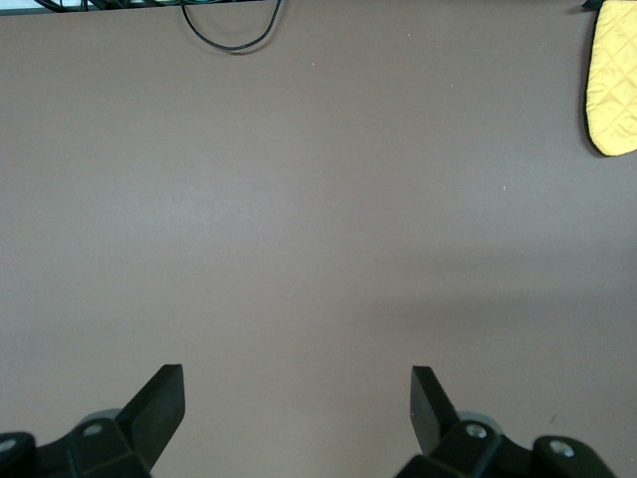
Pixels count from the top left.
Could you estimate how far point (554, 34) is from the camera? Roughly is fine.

23 inches

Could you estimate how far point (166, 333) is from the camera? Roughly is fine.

25 inches

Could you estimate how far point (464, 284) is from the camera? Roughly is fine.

24 inches

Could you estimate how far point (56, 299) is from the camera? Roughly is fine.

25 inches

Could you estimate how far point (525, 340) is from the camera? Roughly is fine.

24 inches

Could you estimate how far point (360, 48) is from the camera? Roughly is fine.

24 inches

